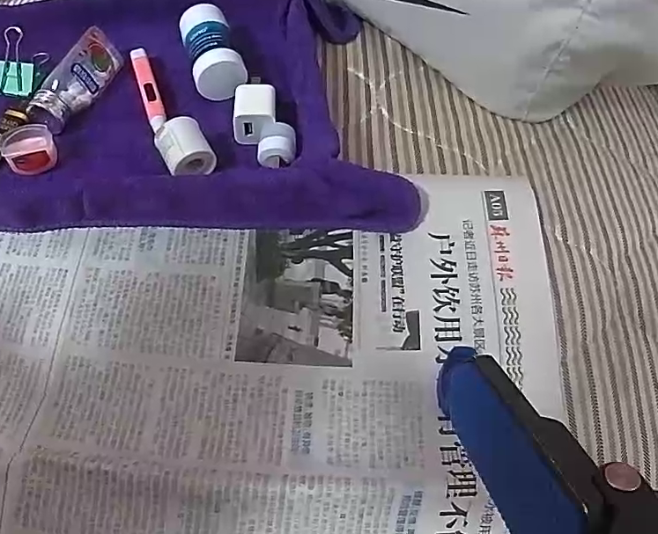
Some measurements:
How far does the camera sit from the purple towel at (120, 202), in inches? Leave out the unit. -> 11
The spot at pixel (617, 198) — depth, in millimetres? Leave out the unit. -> 346
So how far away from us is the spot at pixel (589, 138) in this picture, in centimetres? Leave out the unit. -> 38
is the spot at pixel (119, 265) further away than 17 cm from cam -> yes
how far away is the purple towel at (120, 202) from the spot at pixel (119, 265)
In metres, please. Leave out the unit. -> 0.04
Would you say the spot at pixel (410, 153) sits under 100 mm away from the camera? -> no
